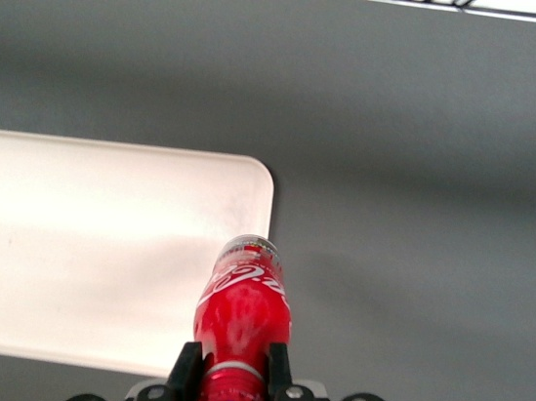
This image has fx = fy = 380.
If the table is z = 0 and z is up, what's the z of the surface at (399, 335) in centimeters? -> Around 0.0 centimetres.
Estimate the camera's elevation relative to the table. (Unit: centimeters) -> Around 43.3 centimetres.
